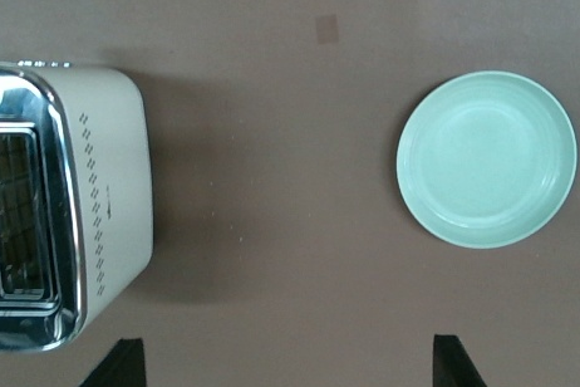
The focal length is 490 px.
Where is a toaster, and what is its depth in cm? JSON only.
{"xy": [35, 174], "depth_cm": 39.1}
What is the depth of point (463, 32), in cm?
53.5
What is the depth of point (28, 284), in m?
0.425
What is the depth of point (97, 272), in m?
0.434
